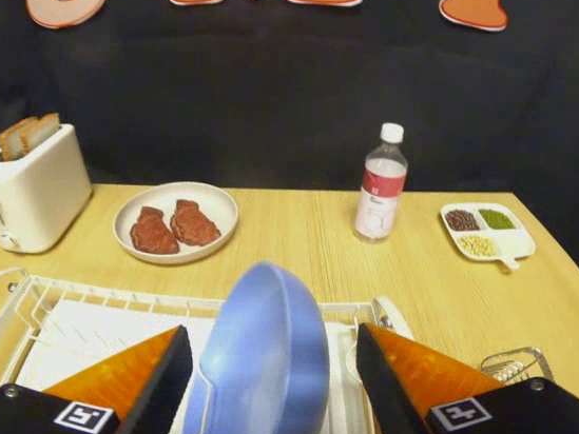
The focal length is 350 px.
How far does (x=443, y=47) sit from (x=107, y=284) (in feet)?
2.344

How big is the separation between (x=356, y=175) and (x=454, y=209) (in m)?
0.222

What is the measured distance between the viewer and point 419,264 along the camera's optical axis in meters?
0.467

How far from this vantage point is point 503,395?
71 mm

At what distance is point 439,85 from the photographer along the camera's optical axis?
0.571m

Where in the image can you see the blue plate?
[255,390]

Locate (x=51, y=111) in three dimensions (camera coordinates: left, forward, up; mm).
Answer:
(567, 641, 279)

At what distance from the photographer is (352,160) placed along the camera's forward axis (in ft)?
2.251

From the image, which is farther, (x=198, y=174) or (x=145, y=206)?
(x=198, y=174)

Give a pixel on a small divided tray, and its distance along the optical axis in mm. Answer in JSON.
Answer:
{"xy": [488, 230], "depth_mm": 505}

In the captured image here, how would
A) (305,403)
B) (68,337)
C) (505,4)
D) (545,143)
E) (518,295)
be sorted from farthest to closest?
(545,143), (505,4), (518,295), (68,337), (305,403)

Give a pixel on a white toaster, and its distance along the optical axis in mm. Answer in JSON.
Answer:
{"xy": [30, 189], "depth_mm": 394}

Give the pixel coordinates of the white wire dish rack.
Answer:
(30, 306)

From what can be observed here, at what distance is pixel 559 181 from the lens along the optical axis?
25.32 inches

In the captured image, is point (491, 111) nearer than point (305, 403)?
No

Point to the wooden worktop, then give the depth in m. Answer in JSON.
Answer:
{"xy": [314, 230], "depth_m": 0.543}

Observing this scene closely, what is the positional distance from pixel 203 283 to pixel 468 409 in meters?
0.399

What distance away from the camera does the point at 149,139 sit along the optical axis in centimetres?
68.0

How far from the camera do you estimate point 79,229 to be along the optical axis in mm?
514

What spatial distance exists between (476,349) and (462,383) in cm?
31.5

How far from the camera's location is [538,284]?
0.410m

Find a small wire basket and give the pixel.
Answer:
(516,367)

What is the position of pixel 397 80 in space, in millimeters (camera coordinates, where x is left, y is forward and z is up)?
(-204, 573, 286)
